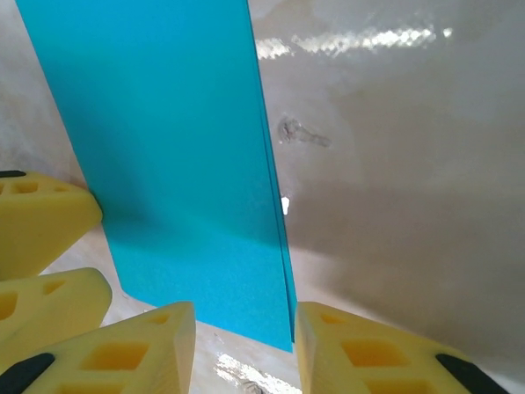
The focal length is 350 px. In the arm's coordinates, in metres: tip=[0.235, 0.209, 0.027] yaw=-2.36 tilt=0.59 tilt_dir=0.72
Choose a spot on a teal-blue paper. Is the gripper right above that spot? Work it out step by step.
Teal-blue paper: at (147, 53)
Spot straight below the gripper: (281, 277)
Gap right in the image ~ -0.048 m
Gap up in the image ~ 0.064 m
Image right, in the arm's axes = (cos(yaw), sin(yaw)) = (cos(-2.36), sin(-2.36)) = (-0.710, -0.704)
Image up, in the arm's axes = (-sin(yaw), cos(yaw)) = (0.704, -0.710)
Move = gap right * image right + gap up * image up = -0.048 * (-0.710, -0.704) + 0.064 * (0.704, -0.710) = (0.079, -0.012) m
New position = tip + move = (0.235, 0.209) + (0.079, -0.012) = (0.314, 0.197) m
Distance to move = sqrt(0.079**2 + (-0.012)**2) = 0.080 m
Lined up (within 0.02 m)? 0.080 >= 0.02, so no
